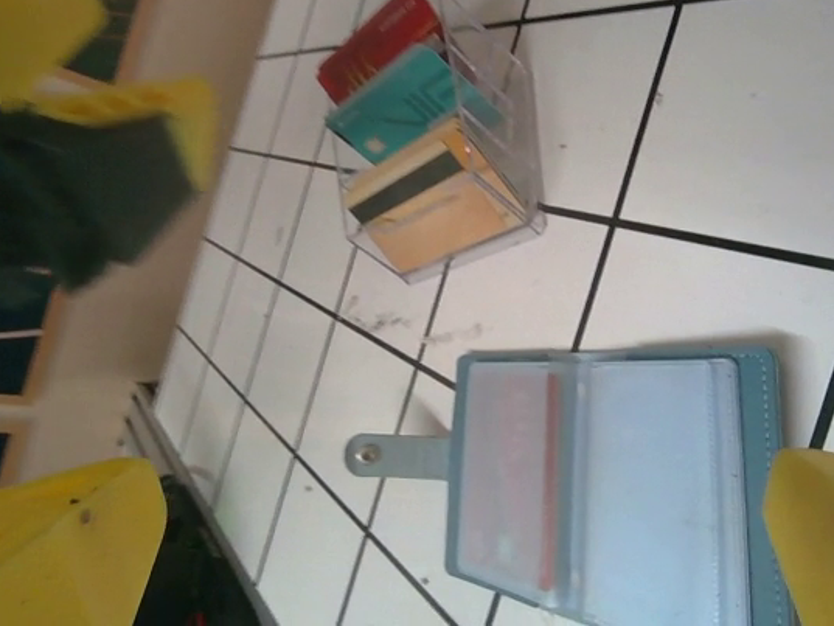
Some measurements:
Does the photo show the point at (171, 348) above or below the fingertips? above
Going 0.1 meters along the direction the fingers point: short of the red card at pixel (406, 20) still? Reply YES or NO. YES
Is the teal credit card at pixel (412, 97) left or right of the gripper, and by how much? left 0.021 meters
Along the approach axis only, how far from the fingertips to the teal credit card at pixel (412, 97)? 0.242 meters
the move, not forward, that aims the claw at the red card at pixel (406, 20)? left 0.024 meters, up 0.043 meters
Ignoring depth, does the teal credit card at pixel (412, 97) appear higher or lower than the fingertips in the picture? higher
